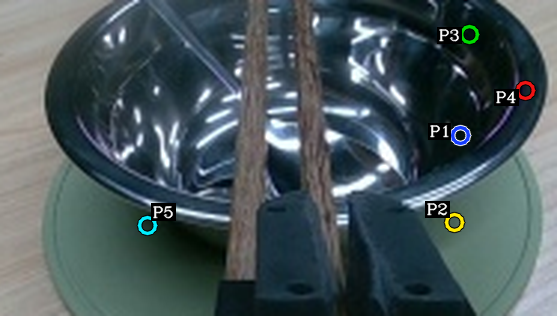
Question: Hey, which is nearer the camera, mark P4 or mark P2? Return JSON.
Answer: {"value": "mark P4"}

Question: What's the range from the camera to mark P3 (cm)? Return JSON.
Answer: {"value_cm": 20.5}

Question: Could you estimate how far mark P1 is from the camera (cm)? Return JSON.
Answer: {"value_cm": 18.8}

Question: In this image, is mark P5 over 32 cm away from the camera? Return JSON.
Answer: {"value": false}

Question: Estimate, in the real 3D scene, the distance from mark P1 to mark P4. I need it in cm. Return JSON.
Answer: {"value_cm": 2.5}

